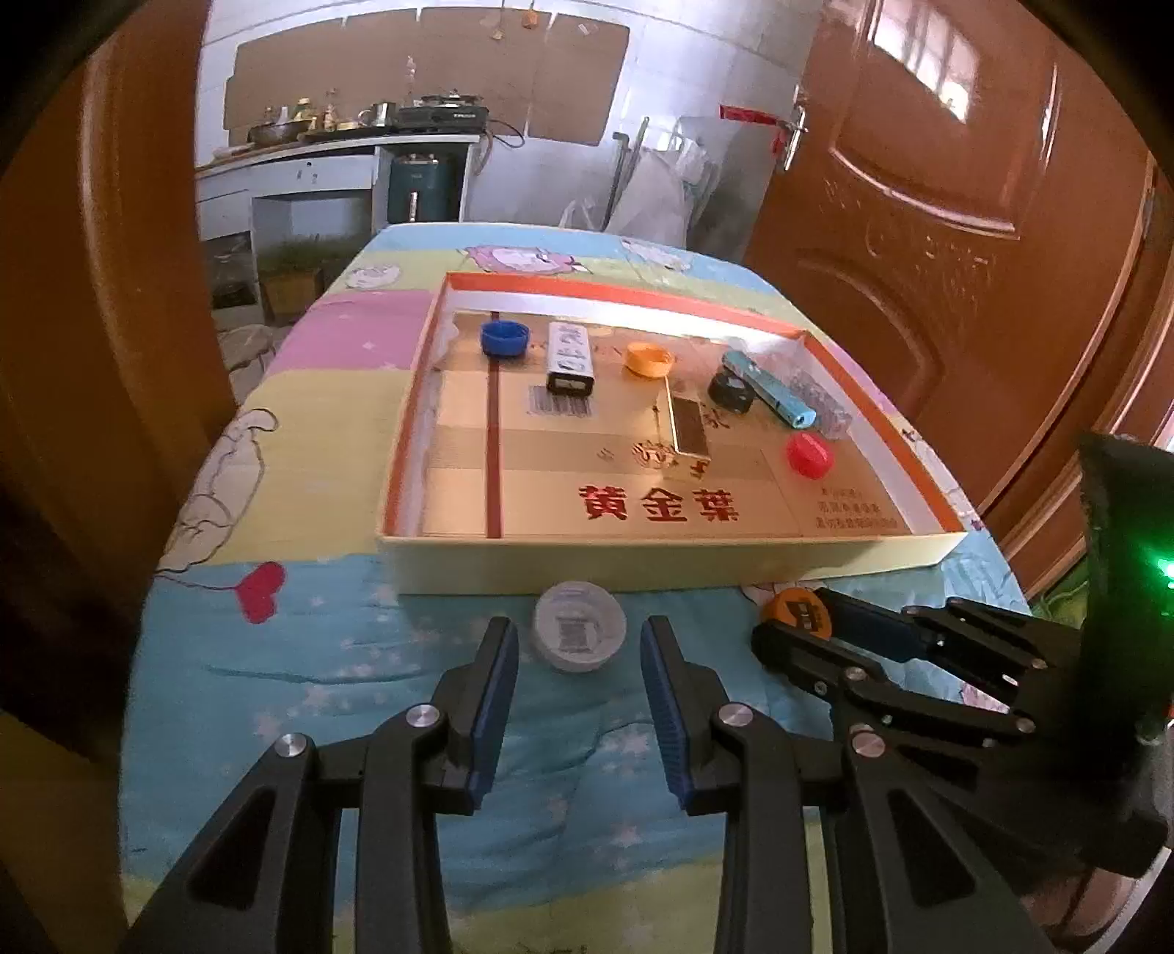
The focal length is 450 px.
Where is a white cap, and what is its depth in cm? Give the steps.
Position in the image: (580, 626)
Opposite edges: (530, 627), (626, 627)
Apparent span = 626 - 530 = 96 px
True span ≈ 3.2 cm
Distance = focal length * true span / apparent span = 450 * 3.2 / 96 = 15.0 cm
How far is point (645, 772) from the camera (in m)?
0.126
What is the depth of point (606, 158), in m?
1.527
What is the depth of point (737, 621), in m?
0.169
